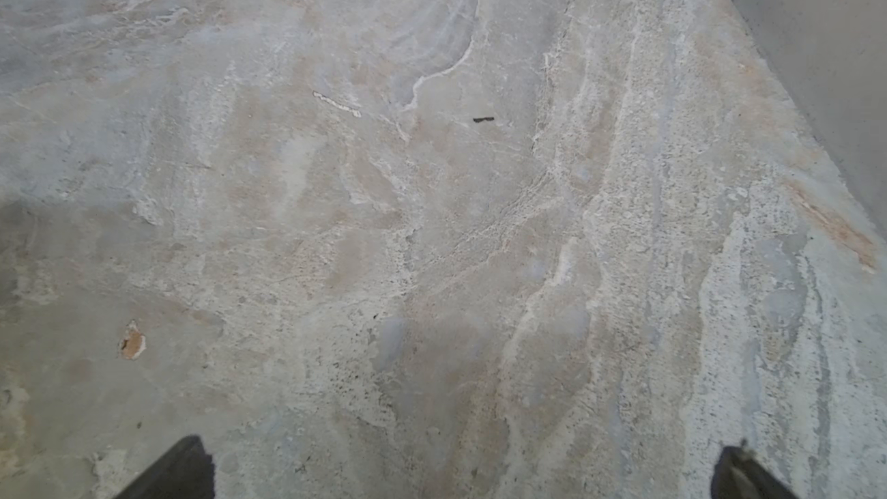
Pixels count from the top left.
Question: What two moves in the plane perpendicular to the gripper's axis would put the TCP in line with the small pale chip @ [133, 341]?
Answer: 0.116 m to the left, then 0.021 m down.

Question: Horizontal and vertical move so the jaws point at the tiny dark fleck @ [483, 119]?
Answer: 0.005 m to the right, then 0.018 m up.

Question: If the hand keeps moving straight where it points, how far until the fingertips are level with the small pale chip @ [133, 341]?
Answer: ~0.060 m.

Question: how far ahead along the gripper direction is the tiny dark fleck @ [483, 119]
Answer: ~0.169 m.

